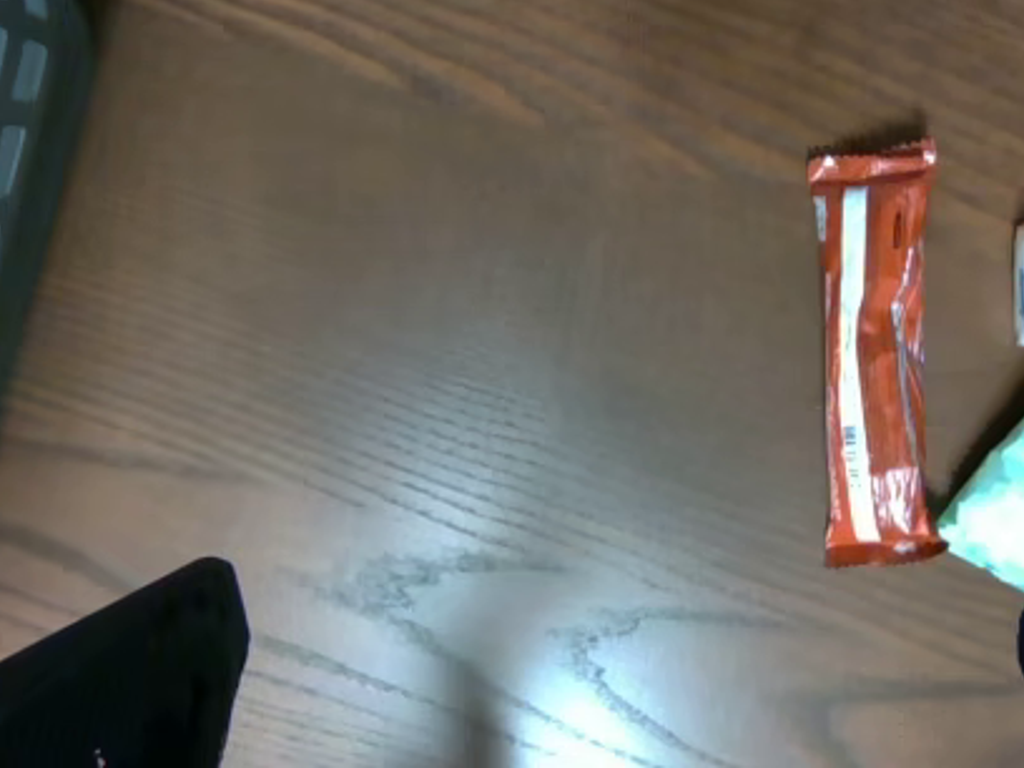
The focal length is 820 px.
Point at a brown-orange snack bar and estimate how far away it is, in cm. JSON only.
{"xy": [867, 186], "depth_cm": 33.7}
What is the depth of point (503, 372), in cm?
35.6
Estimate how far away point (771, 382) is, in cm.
35.9
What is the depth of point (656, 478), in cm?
36.1
